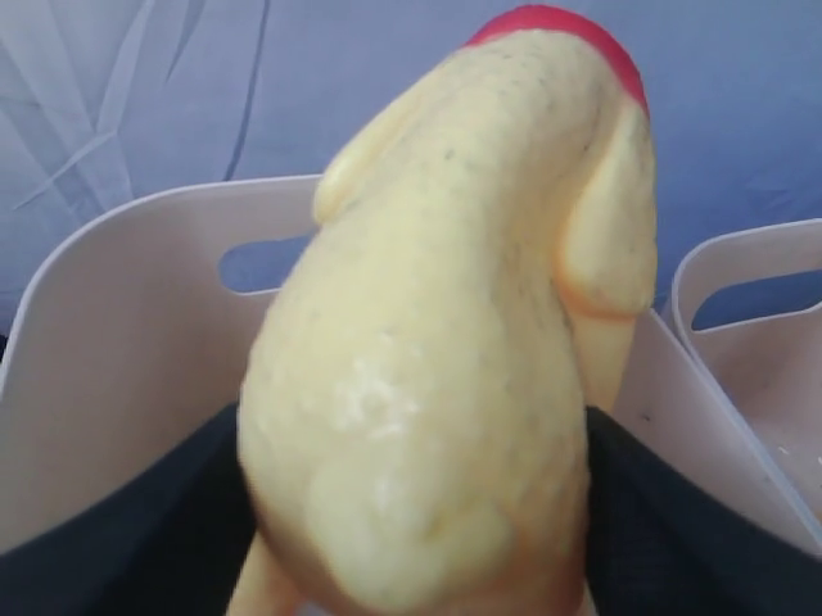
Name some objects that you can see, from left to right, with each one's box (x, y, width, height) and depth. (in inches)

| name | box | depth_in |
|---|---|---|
| white plastic bin | [0, 176, 817, 377] | 8.3 |
| blue cloth | [0, 0, 822, 331] | 13.7 |
| white plastic bin | [665, 219, 157, 334] | 11.9 |

